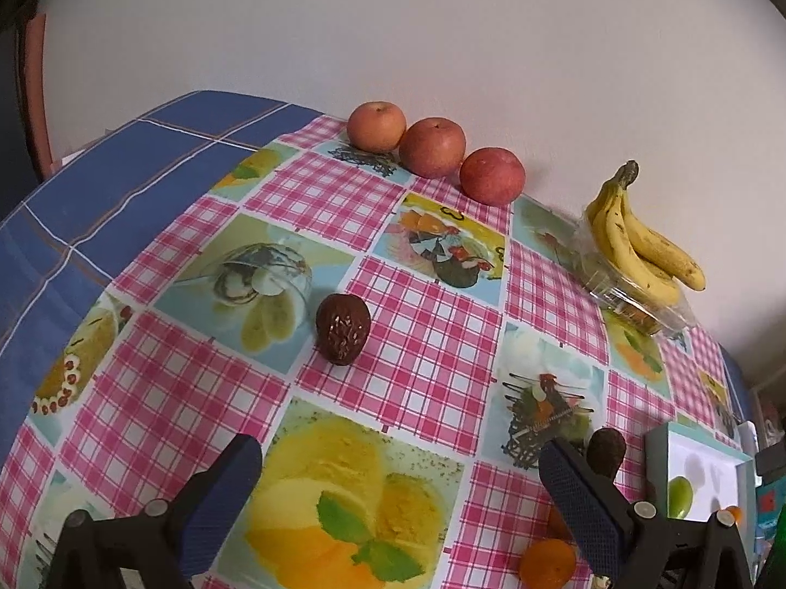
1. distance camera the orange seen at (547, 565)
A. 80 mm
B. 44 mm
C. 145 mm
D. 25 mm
C
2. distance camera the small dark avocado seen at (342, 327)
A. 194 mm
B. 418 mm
A
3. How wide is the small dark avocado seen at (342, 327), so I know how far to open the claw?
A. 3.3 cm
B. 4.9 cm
A
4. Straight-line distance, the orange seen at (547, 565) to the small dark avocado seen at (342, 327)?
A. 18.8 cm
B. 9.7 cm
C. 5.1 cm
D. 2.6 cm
A
